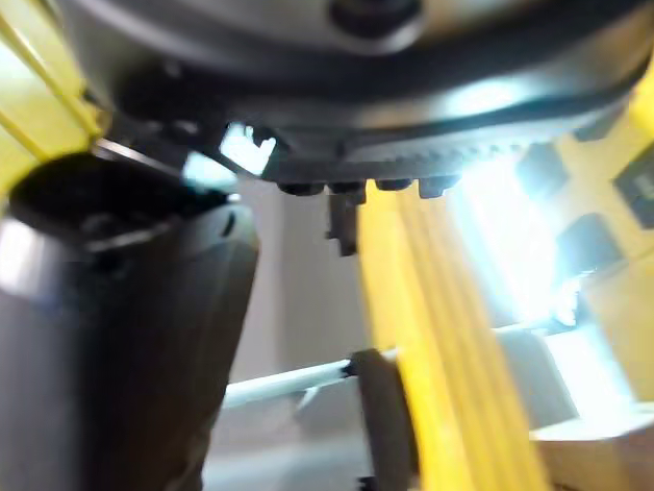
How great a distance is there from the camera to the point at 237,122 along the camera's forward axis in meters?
0.056

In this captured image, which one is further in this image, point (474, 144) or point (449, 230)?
point (449, 230)

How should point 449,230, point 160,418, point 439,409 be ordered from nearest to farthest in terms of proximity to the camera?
1. point 160,418
2. point 439,409
3. point 449,230

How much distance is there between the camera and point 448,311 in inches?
7.84

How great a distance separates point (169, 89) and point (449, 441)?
202 mm

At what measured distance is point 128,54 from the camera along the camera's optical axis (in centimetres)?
4.6

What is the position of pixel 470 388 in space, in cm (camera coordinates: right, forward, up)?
(8.3, 18.0, -8.2)

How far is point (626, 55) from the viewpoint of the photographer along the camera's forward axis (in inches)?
1.79

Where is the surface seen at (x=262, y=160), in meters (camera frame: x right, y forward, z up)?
(-0.013, 0.066, 0.018)

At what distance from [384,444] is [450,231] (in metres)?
0.178

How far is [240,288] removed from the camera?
0.254ft

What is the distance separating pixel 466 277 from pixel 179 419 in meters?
0.186

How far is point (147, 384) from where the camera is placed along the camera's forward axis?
5.9cm

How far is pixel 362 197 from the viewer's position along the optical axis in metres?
0.101

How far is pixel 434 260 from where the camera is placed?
0.214m

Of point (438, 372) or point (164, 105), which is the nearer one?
point (164, 105)

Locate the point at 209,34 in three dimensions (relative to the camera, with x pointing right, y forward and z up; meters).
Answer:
(-0.016, 0.044, 0.029)

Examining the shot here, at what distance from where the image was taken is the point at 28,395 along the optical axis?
1.83 inches

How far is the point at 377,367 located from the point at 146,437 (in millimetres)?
237

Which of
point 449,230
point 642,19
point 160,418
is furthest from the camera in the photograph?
point 449,230

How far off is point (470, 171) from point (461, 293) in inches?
5.85

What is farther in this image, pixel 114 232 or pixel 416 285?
pixel 416 285

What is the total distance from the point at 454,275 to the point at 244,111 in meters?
0.188
